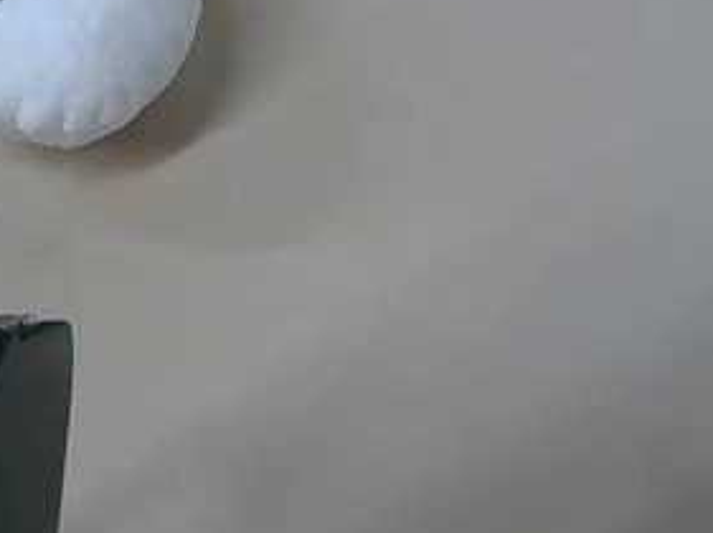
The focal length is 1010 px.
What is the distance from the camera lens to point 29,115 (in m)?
0.187

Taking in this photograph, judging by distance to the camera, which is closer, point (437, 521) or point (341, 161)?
point (437, 521)

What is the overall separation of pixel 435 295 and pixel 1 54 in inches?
3.66

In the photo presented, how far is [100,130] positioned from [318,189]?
0.147ft

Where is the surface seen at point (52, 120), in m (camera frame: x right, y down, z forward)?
(-0.058, -0.028, 0.187)

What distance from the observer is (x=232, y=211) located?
0.200 metres

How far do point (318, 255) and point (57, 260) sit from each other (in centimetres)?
5.3

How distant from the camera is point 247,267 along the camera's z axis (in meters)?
0.192

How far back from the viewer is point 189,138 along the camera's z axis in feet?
0.694

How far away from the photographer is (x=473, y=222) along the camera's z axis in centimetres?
19.2

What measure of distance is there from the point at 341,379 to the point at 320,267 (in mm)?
27

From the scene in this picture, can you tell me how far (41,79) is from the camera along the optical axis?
0.605 ft

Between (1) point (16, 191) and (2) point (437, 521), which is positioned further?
(1) point (16, 191)

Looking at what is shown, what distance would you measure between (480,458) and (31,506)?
0.087 metres

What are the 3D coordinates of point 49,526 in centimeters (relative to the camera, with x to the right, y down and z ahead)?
(-2.8, 2.4, 8.9)

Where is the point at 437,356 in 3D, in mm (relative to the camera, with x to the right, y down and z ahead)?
(14, 15, 173)

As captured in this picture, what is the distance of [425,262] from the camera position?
0.614ft

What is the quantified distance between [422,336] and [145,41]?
0.248ft

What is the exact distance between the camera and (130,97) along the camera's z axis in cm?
18.8

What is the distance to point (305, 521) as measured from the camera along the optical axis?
151 millimetres
